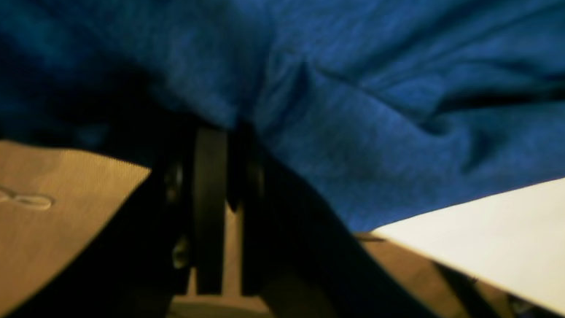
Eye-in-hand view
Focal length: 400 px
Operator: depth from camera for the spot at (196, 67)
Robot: 0.107 meters.
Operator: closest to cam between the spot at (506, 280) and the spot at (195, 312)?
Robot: The spot at (506, 280).
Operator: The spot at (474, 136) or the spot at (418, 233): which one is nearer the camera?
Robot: The spot at (474, 136).
